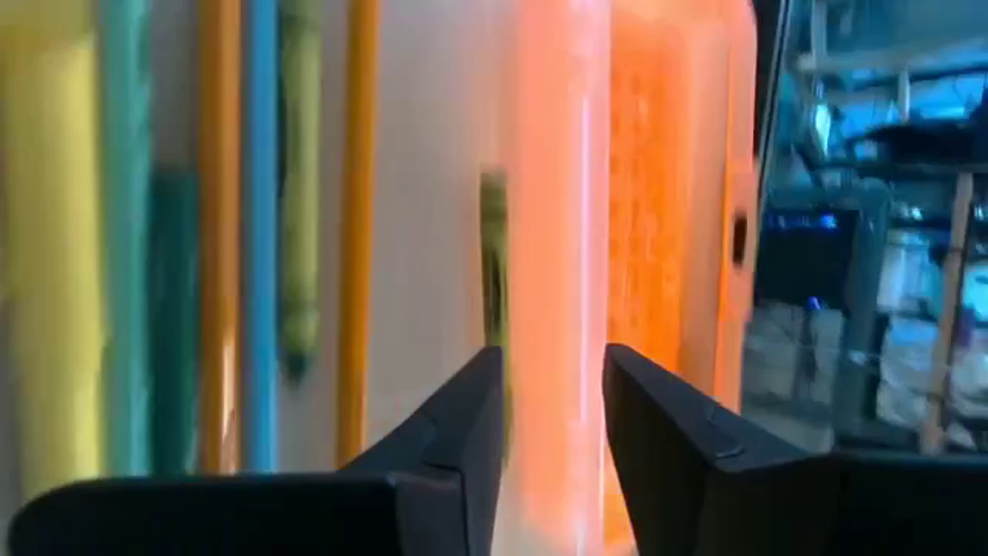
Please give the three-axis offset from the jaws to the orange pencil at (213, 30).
6.8 cm to the left / 6.8 cm up / 1.5 cm forward.
